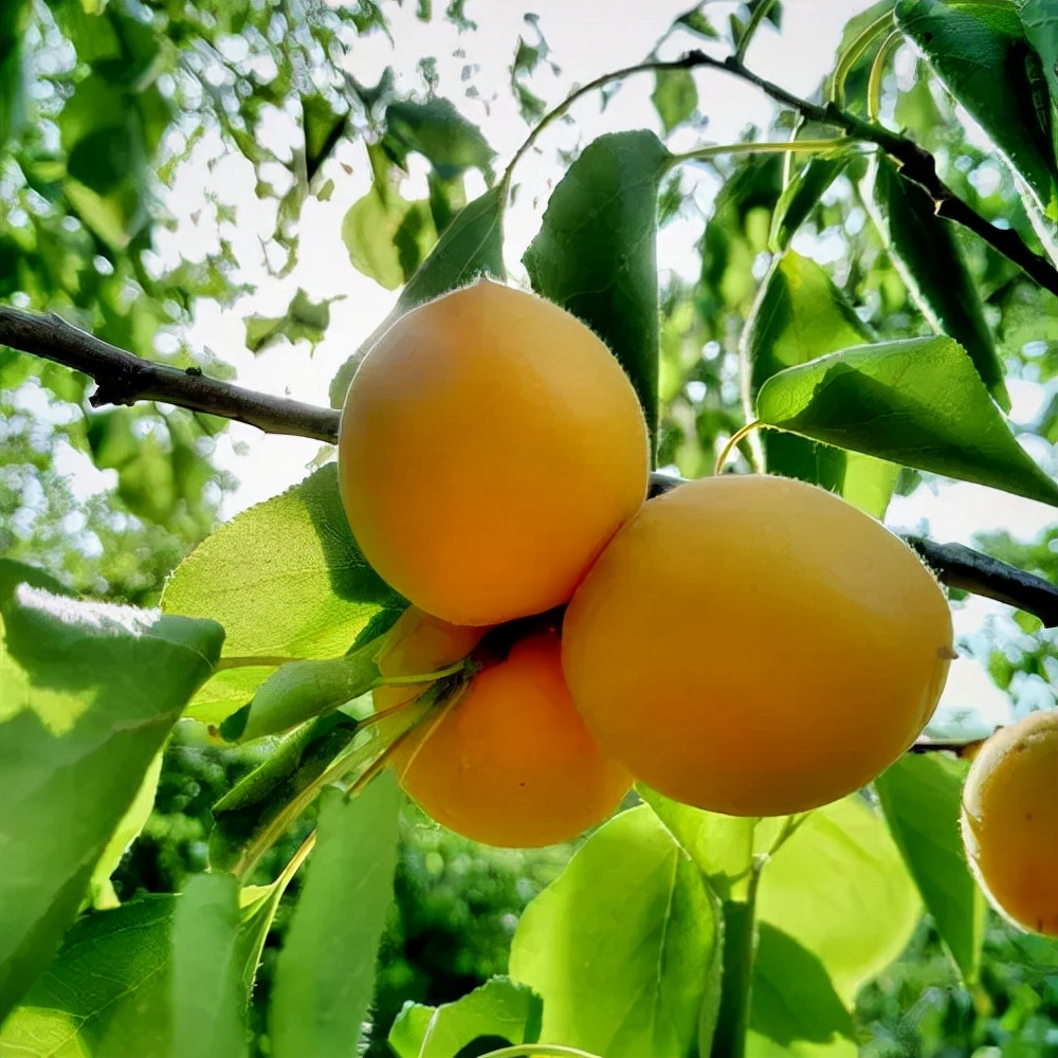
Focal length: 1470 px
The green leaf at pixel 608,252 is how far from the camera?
roughly 219 millimetres
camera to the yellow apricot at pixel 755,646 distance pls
roughly 169 millimetres
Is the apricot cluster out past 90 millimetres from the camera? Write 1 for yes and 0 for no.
1
